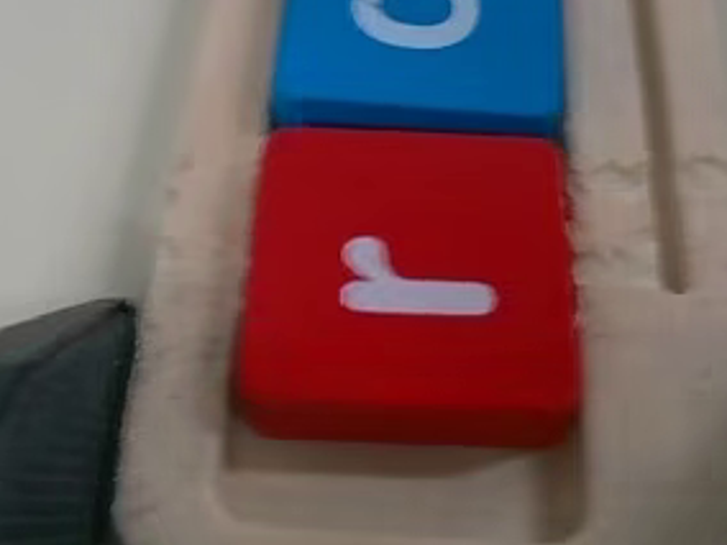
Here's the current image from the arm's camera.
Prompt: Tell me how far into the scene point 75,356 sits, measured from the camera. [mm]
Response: That's 83 mm.

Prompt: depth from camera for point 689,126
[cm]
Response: Close to 11 cm.

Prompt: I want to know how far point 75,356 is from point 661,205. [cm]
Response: Around 6 cm, point to point.

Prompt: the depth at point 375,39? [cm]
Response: About 11 cm.

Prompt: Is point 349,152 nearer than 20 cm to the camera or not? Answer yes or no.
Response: Yes

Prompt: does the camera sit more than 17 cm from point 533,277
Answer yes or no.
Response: No

